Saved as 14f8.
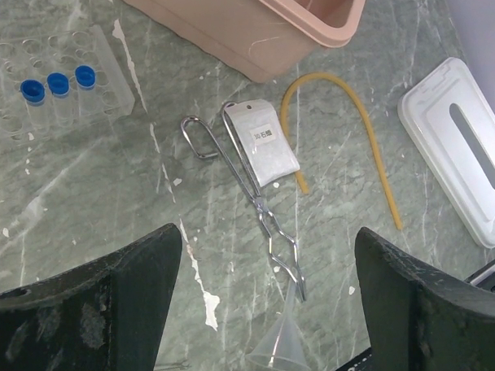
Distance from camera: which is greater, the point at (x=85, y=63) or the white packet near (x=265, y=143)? I'd go with the white packet near (x=265, y=143).
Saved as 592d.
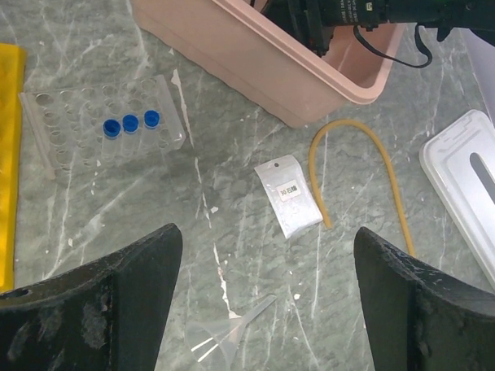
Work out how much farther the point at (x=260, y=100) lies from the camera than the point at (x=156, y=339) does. by 313 mm
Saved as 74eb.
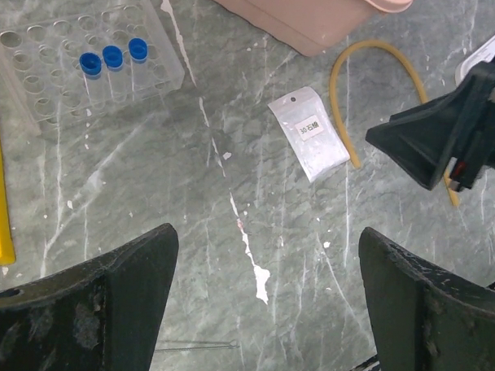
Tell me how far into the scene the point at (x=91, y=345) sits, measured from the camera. About 86 mm.
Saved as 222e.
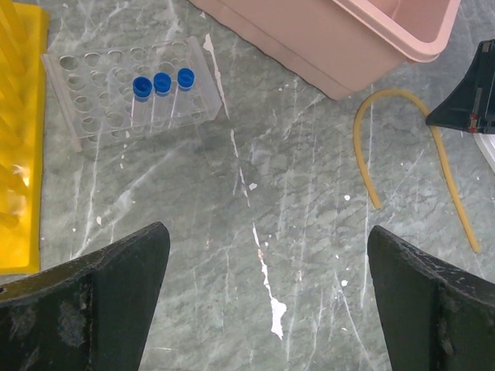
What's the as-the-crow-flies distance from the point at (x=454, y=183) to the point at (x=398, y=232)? About 125 mm, straight-line.
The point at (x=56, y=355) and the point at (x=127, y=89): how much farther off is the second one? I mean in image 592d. Something like 332 mm.
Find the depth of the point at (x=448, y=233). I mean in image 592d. It's roughly 528 mm from the lens.
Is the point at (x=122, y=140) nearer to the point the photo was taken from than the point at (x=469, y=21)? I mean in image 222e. Yes.
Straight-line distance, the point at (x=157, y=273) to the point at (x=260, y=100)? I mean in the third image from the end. That's roughly 344 mm.
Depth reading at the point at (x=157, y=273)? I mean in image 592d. It's roughly 123 mm from the lens.
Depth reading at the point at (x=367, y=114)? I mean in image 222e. About 431 mm.
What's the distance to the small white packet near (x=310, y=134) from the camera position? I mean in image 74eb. 381 mm from the camera.
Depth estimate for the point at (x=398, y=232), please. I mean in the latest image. Roughly 401 mm.
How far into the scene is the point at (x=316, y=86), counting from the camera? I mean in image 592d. I'd say 347 mm.
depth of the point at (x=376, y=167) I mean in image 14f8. Close to 475 mm.
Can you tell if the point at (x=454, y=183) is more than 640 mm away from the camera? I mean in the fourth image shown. No.
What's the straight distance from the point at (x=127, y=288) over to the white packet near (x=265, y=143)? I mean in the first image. Somewhere around 314 mm.
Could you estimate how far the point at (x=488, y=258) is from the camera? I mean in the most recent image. Approximately 433 mm.
